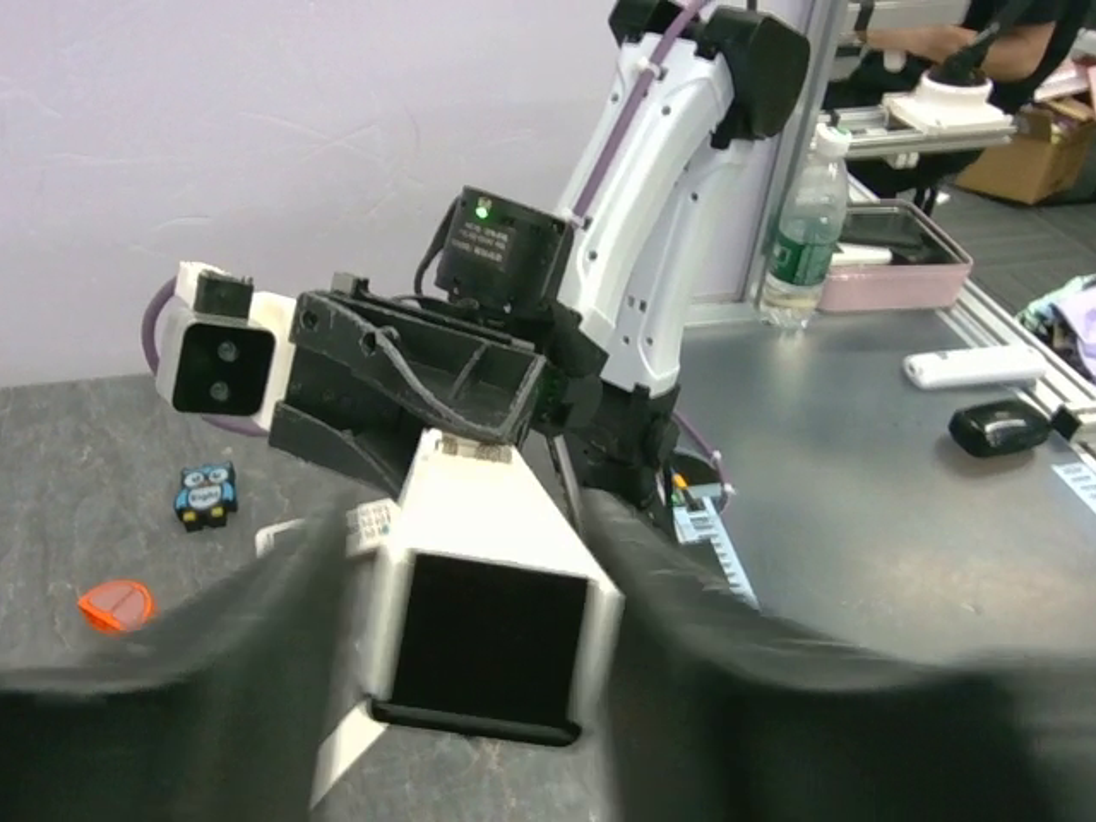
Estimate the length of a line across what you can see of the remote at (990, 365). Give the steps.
Actual size ≈ 15.1 cm
Edge pixels: (905, 373), (1045, 361)
Apparent size = √((1045 − 905)² + (373 − 361)²) = 141 px
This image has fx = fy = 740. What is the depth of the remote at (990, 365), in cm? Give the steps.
Distance = focal length × actual size ÷ apparent size = 740 × 15.1 ÷ 141 = 79.2 cm
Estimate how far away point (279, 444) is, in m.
0.307
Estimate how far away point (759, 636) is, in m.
0.078
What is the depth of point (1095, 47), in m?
2.667
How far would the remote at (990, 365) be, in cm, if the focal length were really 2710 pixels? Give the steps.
Distance = focal length × actual size ÷ apparent size = 2710 × 15.1 ÷ 141 = 290.2 cm
